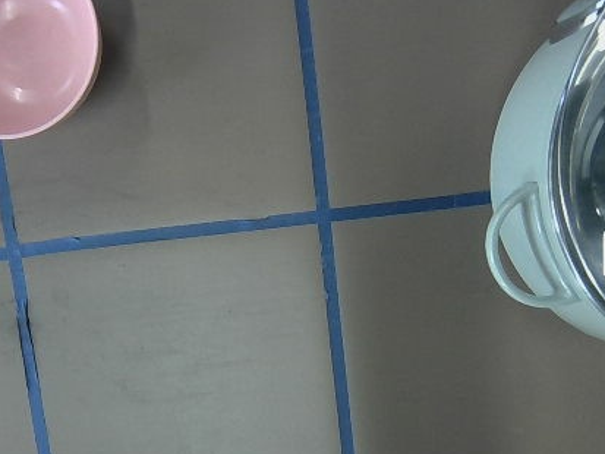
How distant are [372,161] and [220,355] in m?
0.187

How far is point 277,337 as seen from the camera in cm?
51.4

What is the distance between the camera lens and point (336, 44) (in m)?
0.505

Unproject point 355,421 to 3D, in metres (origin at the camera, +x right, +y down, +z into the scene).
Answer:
(0.041, 0.150, 0.516)

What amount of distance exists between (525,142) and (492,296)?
0.136m

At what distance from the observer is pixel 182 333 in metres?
0.516

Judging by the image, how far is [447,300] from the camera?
20.11 inches

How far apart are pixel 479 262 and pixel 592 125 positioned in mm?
122

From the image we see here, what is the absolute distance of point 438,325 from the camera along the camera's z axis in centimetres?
51.2

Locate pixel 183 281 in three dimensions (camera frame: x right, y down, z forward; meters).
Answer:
(-0.091, 0.042, 0.514)

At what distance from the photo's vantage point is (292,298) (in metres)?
0.513

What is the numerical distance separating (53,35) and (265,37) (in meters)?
0.156

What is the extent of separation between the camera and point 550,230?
1.283 feet

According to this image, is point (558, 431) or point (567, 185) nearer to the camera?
point (567, 185)

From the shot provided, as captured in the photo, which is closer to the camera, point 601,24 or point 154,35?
point 601,24

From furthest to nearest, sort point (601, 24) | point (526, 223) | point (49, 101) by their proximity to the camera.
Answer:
point (49, 101) > point (526, 223) > point (601, 24)

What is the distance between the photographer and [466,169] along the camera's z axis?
20.04 inches

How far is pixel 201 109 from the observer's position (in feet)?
1.669

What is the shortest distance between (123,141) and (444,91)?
240mm

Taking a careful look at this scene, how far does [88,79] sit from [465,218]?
0.935ft

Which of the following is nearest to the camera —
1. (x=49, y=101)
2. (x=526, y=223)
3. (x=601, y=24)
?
(x=601, y=24)

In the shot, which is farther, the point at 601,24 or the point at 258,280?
the point at 258,280

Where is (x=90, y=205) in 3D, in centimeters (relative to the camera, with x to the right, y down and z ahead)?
(-16.1, -1.6, 51.3)
